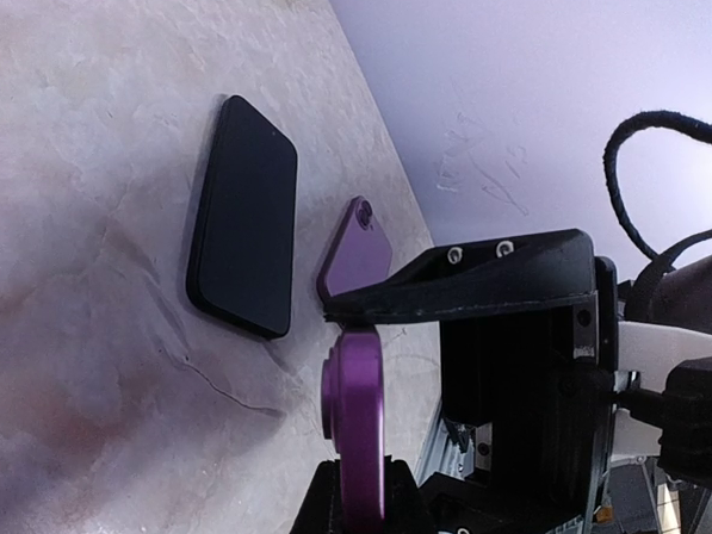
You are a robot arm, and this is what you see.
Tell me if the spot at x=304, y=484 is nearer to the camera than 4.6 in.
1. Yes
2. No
2
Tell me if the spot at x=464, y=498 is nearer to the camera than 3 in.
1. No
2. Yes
1
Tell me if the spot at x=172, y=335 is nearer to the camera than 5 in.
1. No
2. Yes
1
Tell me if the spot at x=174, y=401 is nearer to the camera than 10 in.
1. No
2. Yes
2
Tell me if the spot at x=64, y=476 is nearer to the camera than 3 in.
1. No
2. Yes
1
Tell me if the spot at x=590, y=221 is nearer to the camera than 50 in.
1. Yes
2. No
1
